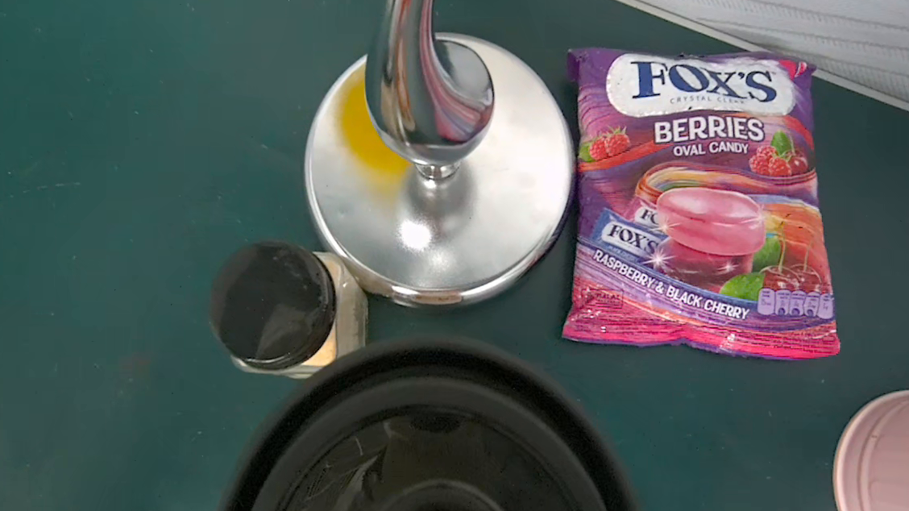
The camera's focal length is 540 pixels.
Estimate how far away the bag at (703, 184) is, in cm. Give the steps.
Physical span ~ 14.6 cm
Opposite edges: (700, 347), (707, 56)
Span in the image = sqrt((707 - 700)**2 + (347 - 56)**2) = 291 px
Depth = focal length * physical span / span in the image = 540 * 14.6 / 291 = 27.1 cm
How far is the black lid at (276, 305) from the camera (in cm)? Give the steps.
Physical span ~ 4.4 cm
Opposite edges: (209, 305), (335, 305)
Span in the image = 335 - 209 = 126 px
Depth = focal length * physical span / span in the image = 540 * 4.4 / 126 = 18.9 cm
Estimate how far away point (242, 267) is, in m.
0.195
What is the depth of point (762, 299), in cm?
26.8
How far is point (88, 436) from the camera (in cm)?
28.6
